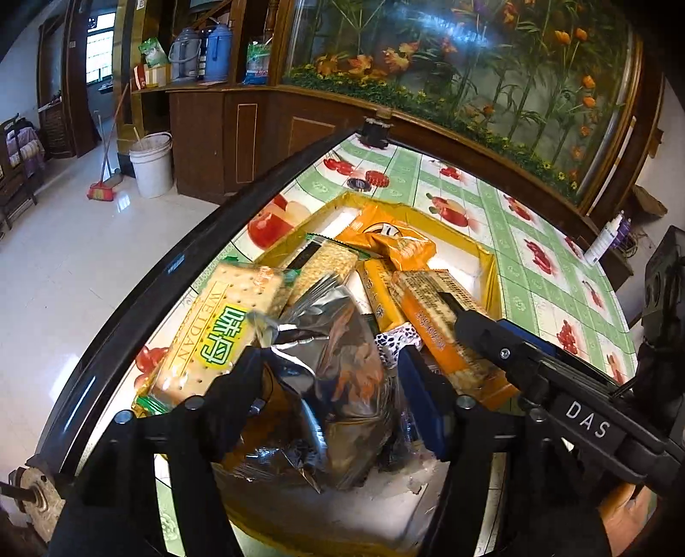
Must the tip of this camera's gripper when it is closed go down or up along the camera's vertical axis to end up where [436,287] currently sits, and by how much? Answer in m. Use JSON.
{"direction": "up", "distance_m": 0.030}

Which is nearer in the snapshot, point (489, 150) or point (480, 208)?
point (480, 208)

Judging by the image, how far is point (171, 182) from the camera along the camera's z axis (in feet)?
4.878

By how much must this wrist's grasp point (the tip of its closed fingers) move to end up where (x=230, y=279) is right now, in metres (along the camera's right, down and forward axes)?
(-0.057, -0.036, 0.016)

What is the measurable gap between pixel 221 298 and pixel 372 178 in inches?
13.07

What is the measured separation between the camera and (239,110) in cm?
108.5

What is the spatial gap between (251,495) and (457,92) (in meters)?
1.436

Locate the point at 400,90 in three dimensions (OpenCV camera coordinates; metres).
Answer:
(0.337, -0.907, 0.980)

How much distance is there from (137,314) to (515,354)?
246mm

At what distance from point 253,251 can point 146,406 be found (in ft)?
0.530

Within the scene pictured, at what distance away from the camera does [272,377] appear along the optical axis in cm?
11.4

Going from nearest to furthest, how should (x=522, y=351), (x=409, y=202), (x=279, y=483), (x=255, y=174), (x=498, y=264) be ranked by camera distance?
(x=522, y=351) → (x=279, y=483) → (x=498, y=264) → (x=409, y=202) → (x=255, y=174)

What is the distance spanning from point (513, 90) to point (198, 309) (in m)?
1.471

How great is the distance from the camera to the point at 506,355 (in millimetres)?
100

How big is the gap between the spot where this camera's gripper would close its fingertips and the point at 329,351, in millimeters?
17

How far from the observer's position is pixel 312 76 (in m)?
1.017

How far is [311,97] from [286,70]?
23.5 centimetres

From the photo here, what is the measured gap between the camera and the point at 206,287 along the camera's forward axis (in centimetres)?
14.2

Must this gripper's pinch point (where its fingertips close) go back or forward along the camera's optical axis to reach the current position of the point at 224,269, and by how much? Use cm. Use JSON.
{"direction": "forward", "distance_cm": 2.0}

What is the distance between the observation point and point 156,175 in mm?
1351

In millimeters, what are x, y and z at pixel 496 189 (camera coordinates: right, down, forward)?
(408, -226, 524)

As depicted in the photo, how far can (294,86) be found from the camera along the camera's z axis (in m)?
1.050

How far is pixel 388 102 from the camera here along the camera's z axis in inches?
39.90

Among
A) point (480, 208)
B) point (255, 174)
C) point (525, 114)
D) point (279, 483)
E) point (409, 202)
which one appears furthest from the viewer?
point (255, 174)

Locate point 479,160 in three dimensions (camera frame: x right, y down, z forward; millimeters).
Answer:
(712, -575, 1014)

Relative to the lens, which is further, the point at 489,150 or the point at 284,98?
the point at 284,98

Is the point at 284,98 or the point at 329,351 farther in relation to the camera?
the point at 284,98
